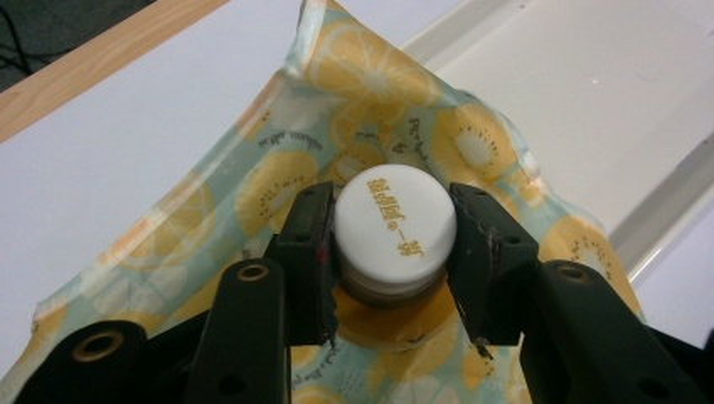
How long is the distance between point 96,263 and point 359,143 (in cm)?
12.8

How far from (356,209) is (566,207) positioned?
11.4cm

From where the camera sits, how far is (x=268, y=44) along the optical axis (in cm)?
31.2

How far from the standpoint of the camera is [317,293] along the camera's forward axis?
0.260 ft

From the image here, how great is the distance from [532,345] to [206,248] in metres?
0.132

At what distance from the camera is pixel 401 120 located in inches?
6.88

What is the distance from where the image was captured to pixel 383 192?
98mm

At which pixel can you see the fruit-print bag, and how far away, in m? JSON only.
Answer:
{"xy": [253, 194], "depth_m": 0.162}

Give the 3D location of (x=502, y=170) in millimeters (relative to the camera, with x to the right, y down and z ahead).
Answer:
(63, -14, 157)

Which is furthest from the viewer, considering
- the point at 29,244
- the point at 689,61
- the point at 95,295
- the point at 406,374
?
the point at 689,61

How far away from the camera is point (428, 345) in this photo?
6.41 inches

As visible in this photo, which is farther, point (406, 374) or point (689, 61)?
point (689, 61)

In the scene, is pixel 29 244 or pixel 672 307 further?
pixel 29 244

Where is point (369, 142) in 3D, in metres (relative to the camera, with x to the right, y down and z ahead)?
(0.007, -0.033, 0.199)

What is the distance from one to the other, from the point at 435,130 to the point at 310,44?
6.5 cm

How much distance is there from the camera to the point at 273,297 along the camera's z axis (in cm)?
6.6

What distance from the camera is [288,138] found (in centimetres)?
16.3

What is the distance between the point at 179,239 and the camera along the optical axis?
15.2 centimetres
